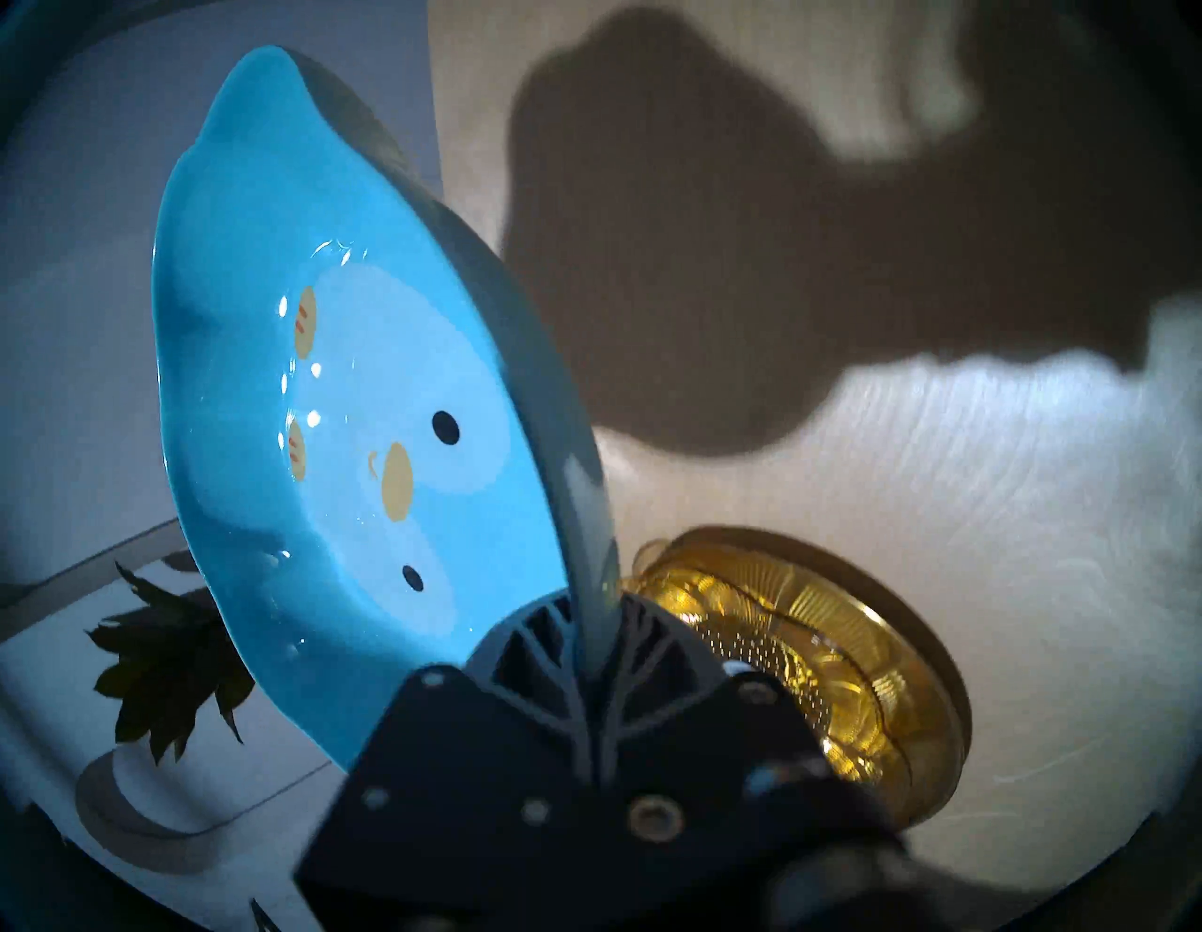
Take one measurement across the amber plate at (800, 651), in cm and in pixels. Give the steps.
Physical span: about 19.6 cm
Edge pixels: (691, 529), (962, 768)
Apparent span = sqrt((962 - 691)^2 + (768 - 529)^2) = 361 px
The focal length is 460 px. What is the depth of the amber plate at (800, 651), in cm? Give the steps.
Depth = focal length * physical span / apparent span = 460 * 19.6 / 361 = 25.0 cm
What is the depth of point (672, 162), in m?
0.199
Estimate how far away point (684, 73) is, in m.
0.176
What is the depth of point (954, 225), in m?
0.133
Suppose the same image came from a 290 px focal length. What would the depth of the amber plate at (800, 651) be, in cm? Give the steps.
Depth = focal length * physical span / apparent span = 290 * 19.6 / 361 = 15.7 cm
